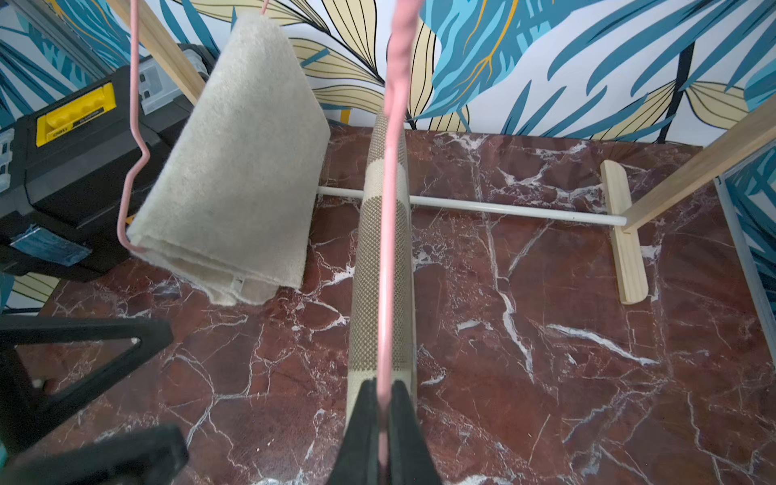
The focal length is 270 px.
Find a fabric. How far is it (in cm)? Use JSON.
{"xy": [222, 221], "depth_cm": 27.8}
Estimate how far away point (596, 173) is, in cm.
46.4
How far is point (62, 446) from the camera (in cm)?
39.9
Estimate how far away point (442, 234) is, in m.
0.46
